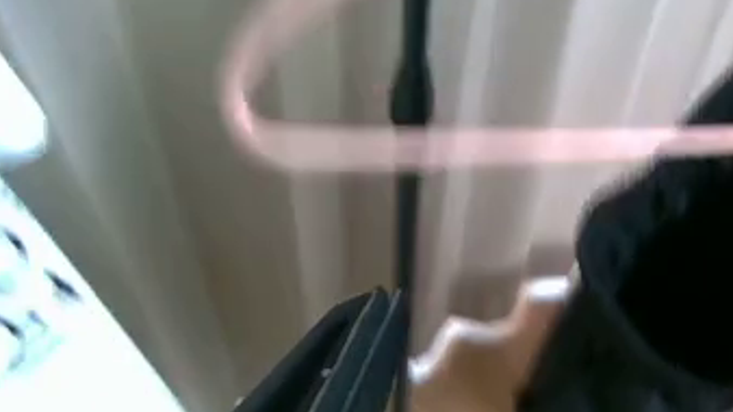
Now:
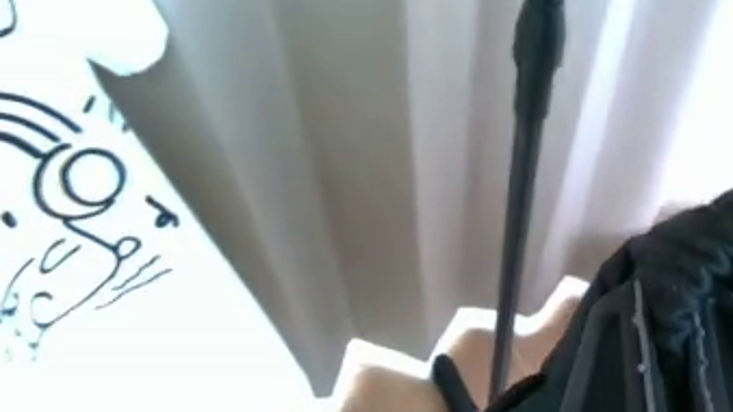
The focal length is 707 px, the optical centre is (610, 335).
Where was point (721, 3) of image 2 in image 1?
[564, 54]
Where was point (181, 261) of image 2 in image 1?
[74, 332]
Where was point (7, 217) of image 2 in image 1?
out of view
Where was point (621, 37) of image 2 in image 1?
[479, 90]
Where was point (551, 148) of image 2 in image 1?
[424, 194]
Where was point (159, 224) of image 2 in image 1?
[56, 295]
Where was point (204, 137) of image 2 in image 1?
[84, 212]
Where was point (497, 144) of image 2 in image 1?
[372, 195]
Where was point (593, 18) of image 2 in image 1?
[454, 70]
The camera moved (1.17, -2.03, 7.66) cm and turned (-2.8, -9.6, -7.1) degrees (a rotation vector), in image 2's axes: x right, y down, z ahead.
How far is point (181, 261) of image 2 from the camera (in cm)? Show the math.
Match in image 1: (74, 332)
Lens distortion: too large to triangulate
Estimated depth ≈ 54.1 cm
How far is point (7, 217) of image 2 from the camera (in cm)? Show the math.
Match in image 1: out of view, so can't triangulate
Estimated depth ≈ 41.6 cm
